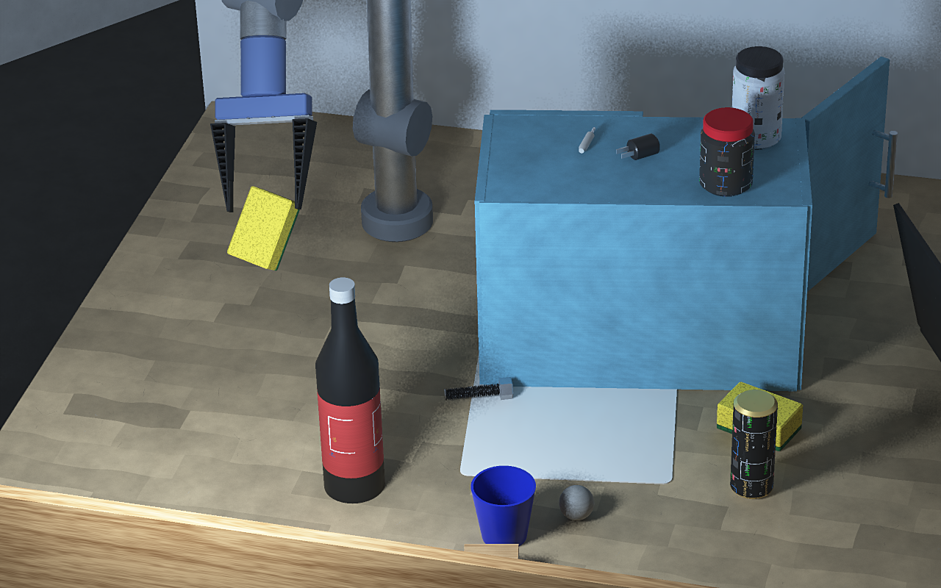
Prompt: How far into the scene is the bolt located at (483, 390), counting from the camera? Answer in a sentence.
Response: Its depth is about 3.35 meters.

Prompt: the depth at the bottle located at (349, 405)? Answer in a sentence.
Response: That's 3.11 meters.

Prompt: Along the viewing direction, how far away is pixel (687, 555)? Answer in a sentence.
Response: It's roughly 3.10 meters from the lens.

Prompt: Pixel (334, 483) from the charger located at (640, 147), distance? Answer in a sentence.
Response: They're about 0.57 meters apart.

